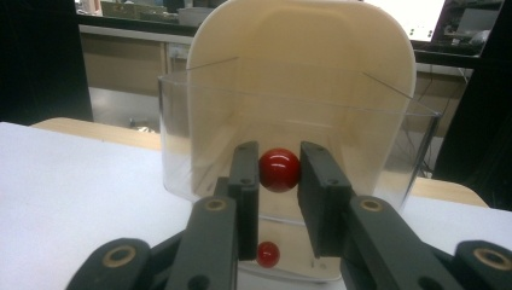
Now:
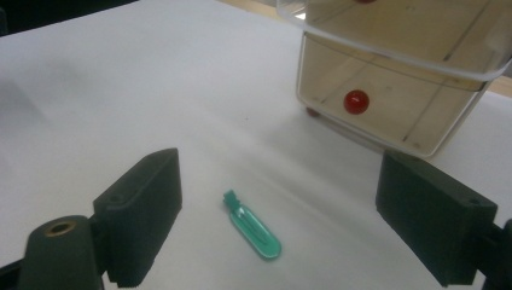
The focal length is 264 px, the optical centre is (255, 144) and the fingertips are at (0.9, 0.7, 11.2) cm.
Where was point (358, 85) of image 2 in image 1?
[265, 236]
